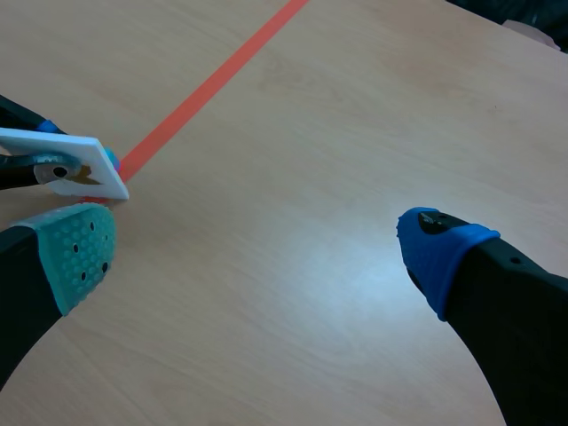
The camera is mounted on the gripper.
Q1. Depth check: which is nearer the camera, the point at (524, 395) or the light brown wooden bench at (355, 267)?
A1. point at (524, 395)

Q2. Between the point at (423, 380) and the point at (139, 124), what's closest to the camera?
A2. point at (423, 380)

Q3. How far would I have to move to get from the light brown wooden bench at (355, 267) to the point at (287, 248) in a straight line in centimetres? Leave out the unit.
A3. 6.4

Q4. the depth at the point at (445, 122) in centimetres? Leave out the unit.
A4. 41.2

